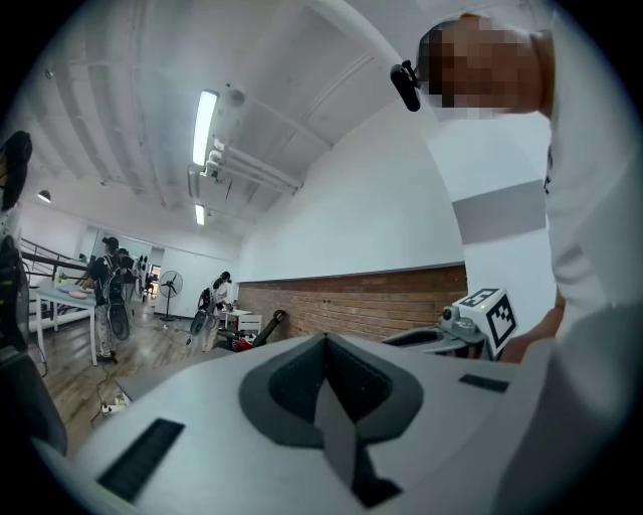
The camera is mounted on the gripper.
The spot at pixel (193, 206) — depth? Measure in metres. Its depth is about 3.676 metres.
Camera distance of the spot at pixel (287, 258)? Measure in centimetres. The depth is 194.8 centimetres.
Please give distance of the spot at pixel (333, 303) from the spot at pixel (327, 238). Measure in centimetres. Somewhere around 60.1 centimetres.
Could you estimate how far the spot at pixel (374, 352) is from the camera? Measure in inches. Its depth is about 3.1 inches.
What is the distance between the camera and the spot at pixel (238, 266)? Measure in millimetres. 4647 millimetres.
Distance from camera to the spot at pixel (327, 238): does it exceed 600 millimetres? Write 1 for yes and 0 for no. 1
